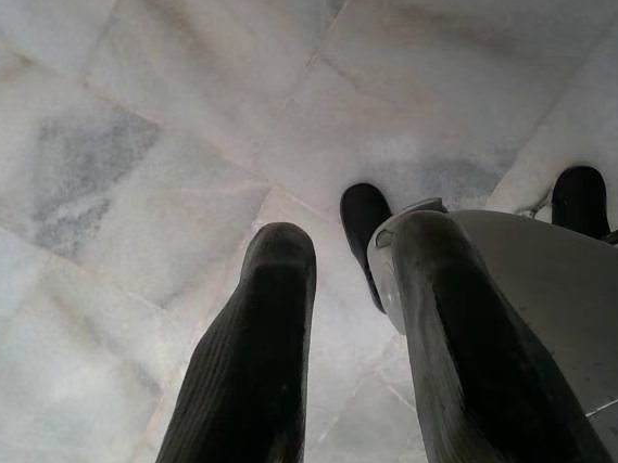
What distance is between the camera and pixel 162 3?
61.4 cm

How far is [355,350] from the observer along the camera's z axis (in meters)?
0.66

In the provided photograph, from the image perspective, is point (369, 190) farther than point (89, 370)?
No

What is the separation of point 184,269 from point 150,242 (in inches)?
2.47

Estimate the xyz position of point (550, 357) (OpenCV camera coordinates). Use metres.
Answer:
(0.035, 0.018, 0.064)

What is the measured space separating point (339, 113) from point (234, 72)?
15.8 centimetres

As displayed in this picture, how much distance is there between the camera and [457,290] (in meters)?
0.07

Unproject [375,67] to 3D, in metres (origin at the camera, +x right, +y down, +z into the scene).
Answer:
(0.092, -0.228, 0.607)

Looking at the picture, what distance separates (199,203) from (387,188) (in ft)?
0.88

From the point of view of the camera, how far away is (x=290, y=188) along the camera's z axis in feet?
2.06

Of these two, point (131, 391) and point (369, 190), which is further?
point (131, 391)

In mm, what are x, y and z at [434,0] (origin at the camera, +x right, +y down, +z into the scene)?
(176, -323, 604)

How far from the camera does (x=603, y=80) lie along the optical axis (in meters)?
0.59

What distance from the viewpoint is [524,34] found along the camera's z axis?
60.1cm

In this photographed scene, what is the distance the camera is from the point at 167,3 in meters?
0.61

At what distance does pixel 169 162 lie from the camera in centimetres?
63.6

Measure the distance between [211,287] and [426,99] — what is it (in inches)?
16.07

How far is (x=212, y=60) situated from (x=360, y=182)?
10.57 inches

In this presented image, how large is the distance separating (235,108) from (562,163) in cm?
46.3

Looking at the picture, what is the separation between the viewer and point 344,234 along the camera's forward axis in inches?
24.86
